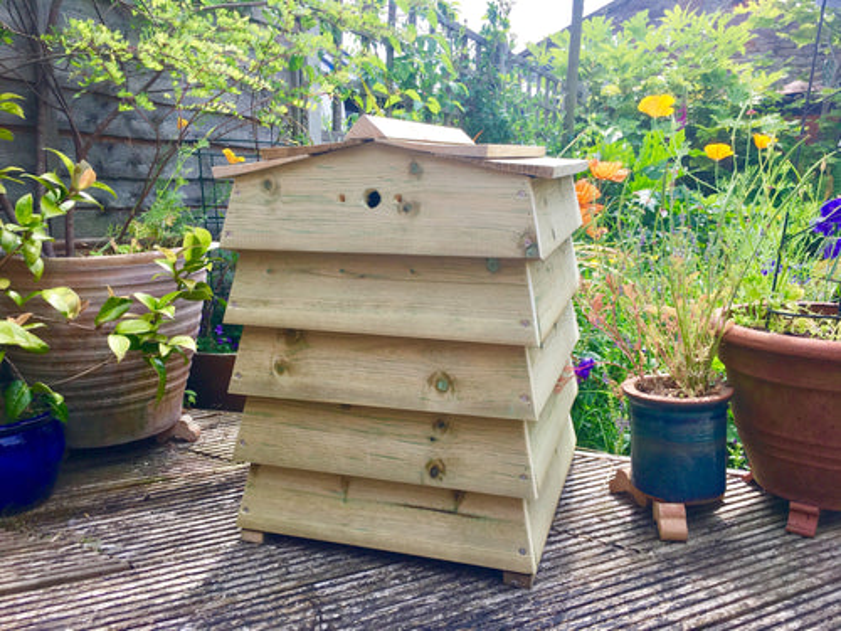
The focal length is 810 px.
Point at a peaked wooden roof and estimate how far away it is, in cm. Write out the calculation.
Pixel: (419, 145)
Endpoints: (214, 169), (584, 162)
Size in the image = √((584 - 214)² + (169 - 162)²) = 370 px
True size ≈ 60.3 cm
Distance from the camera = focal length · true size / size in the image = 810 · 60.3 / 370 = 132.0 cm
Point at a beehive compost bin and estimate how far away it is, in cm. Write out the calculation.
Pixel: (404, 342)
Endpoints: (387, 120), (424, 554)
Size in the image = √((424 - 387)² + (554 - 120)²) = 436 px
True size ≈ 72.9 cm
Distance from the camera = focal length · true size / size in the image = 810 · 72.9 / 436 = 135.4 cm
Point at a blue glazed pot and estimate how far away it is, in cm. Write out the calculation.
Pixel: (678, 445)
Endpoints: (645, 377), (702, 500)
Size in the image = √((702 - 645)² + (500 - 377)²) = 136 px
True size ≈ 25.6 cm
Distance from the camera = focal length · true size / size in the image = 810 · 25.6 / 136 = 152.5 cm
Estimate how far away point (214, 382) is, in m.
2.223
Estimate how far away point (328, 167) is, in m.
1.335
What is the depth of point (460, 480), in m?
1.347
